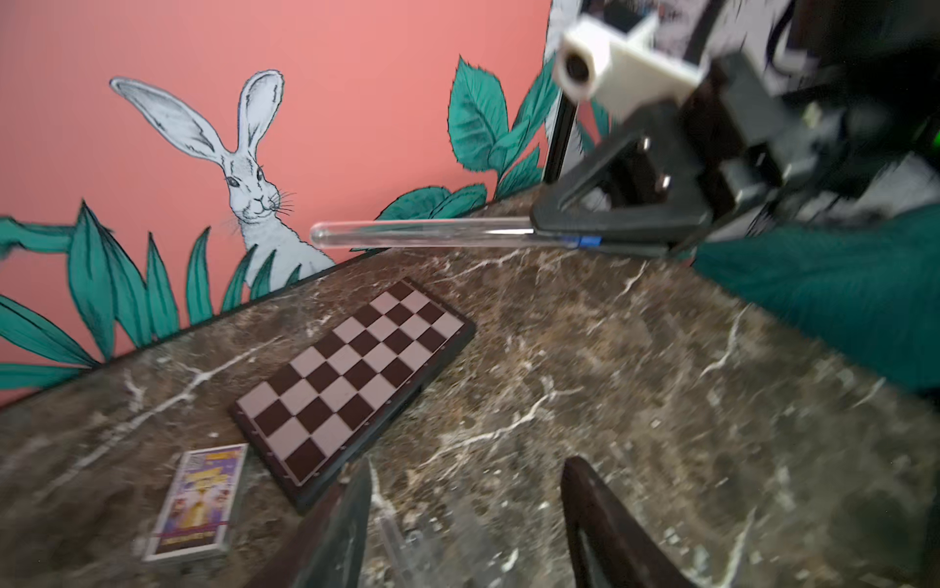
### Looking at the small colourful box near (197, 502), how wide is it? Tell me briefly.
Something like 6.6 centimetres.

### From the camera, how far is the blue stopper near (588, 242)? Tell me briefly.
That's 17.9 centimetres.

### Which of the small colourful box near (197, 502) and the worktop near (662, 407) is the camera farther from? Tell me briefly.
the worktop

